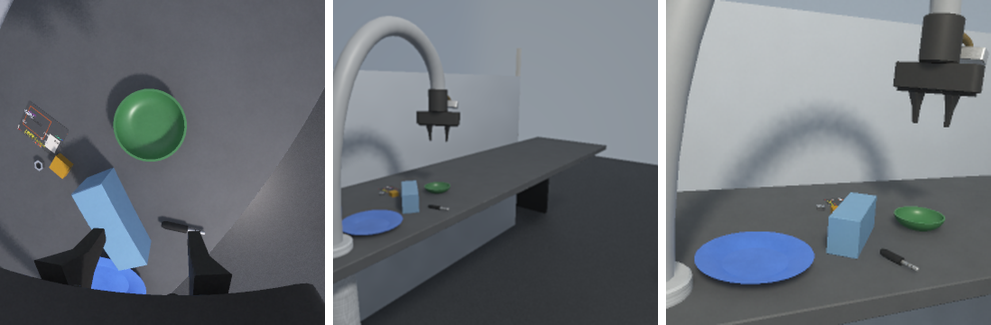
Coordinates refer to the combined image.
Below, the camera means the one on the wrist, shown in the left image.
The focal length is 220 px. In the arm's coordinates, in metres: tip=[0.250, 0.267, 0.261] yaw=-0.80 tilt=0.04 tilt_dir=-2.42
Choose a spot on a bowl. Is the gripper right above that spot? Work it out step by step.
Bowl: at (150, 125)
Where the gripper would land: (163, 151)
Error right in the image ≈ -0.018 m
Error up in the image ≈ 0.034 m
Image right, in the arm's axes = (cos(yaw), sin(yaw)) = (cos(-0.80), sin(-0.80)) = (0.697, -0.717)
Image up, in the arm's axes = (-sin(yaw), cos(yaw)) = (0.717, 0.697)
Move = error right × image right + error up × image up = -0.018 × (0.697, -0.717) + 0.034 × (0.717, 0.697) = (0.012, 0.037) m
Goal = tip + move = (0.250, 0.267) + (0.012, 0.037) = (0.262, 0.304) m
Length of the move = √(0.012² + 0.037²) = 0.039 m
Lined up (within 0.02 m)? 0.039 ≥ 0.02, so no
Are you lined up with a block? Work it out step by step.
Block: at (116, 218)
Where the gripper would land: (163, 151)
Error right in the image ≈ -0.061 m
Error up in the image ≈ -0.074 m
Image right, in the arm's axes = (cos(yaw), sin(yaw)) = (cos(-0.80), sin(-0.80)) = (0.697, -0.717)
Image up, in the arm's axes = (-sin(yaw), cos(yaw)) = (0.717, 0.697)
Move = error right × image right + error up × image up = -0.061 × (0.697, -0.717) + (-0.074) × (0.717, 0.697) = (-0.096, -0.008) m
Goal = tip + move = (0.250, 0.267) + (-0.096, -0.008) = (0.154, 0.259) m
Length of the move = √((-0.096)² + (-0.008)²) = 0.096 m
Lined up (within 0.02 m)? 0.096 ≥ 0.02, so no
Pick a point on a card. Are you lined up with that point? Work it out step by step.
Card: at (42, 129)
Where the gripper would land: (163, 151)
Error right in the image ≈ -0.187 m
Error up in the image ≈ 0.035 m
Image right, in the arm's axes = (cos(yaw), sin(yaw)) = (cos(-0.80), sin(-0.80)) = (0.697, -0.717)
Image up, in the arm's axes = (-sin(yaw), cos(yaw)) = (0.717, 0.697)
Move = error right × image right + error up × image up = -0.187 × (0.697, -0.717) + 0.035 × (0.717, 0.697) = (-0.105, 0.158) m
Goal = tip + move = (0.250, 0.267) + (-0.105, 0.158) = (0.145, 0.425) m
Length of the move = √((-0.105)² + 0.158²) = 0.190 m
Lined up (within 0.02 m)? 0.190 ≥ 0.02, so no
